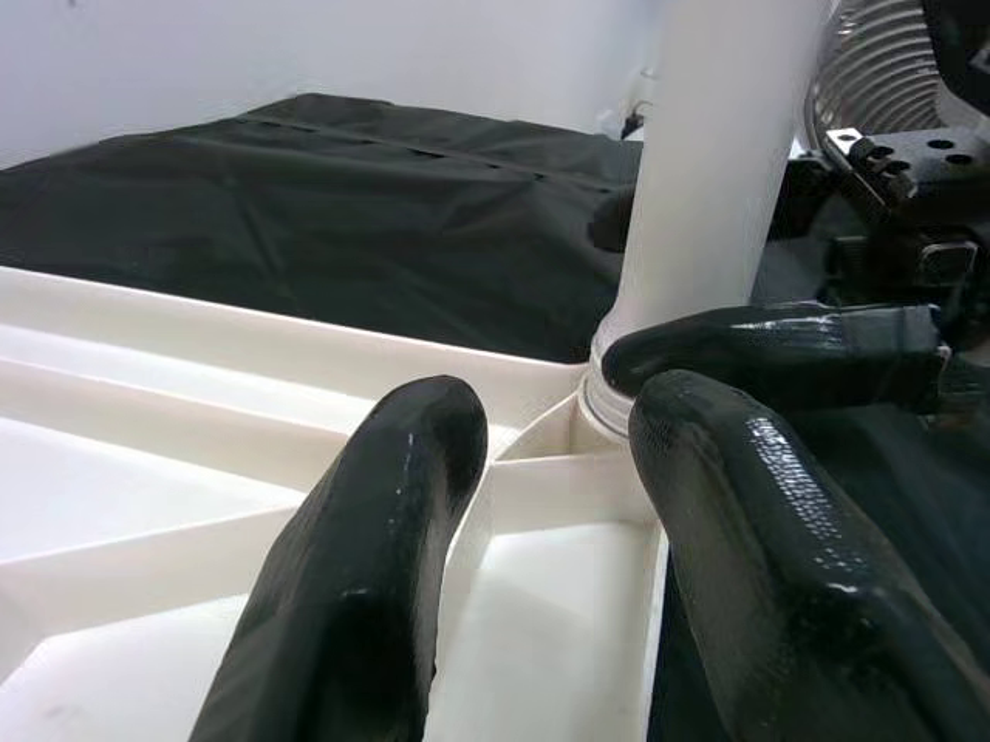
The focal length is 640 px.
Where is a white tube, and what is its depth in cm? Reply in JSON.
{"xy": [737, 57], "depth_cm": 15.0}
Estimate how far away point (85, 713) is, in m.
0.14
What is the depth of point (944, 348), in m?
0.16
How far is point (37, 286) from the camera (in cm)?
24.6
